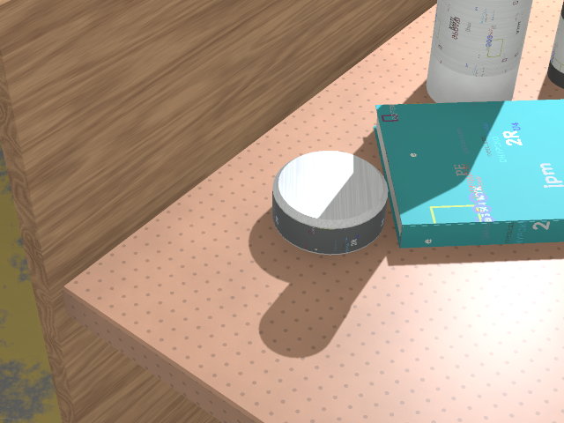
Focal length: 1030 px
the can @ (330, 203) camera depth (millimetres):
743
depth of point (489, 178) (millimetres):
784
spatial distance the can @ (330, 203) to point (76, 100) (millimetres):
199
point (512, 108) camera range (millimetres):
849
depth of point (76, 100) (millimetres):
651
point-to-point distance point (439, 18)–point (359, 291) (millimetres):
256
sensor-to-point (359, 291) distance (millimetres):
728
